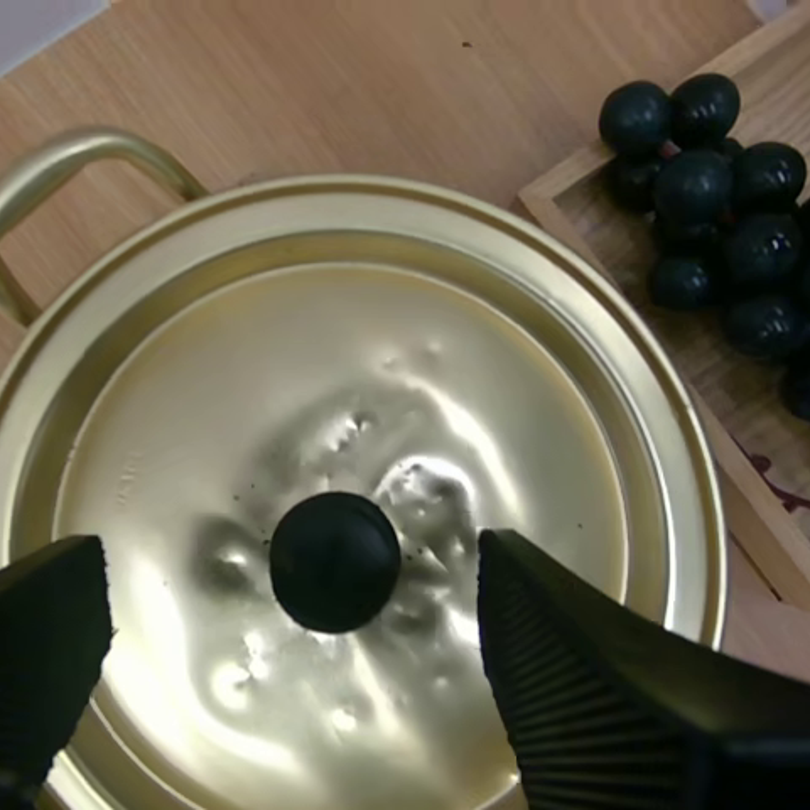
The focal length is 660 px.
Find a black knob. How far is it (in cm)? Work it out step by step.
Position in the image: (334, 562)
Edges: (334, 491), (334, 633)
Size in pixels = 633 - 491 = 142 px
Actual size ≈ 2.7 cm
Distance = focal length × actual size / size in pixels = 660 × 2.7 / 142 = 12.5 cm
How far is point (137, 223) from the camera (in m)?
0.23
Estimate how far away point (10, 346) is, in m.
0.23
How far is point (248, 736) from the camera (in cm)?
14.3
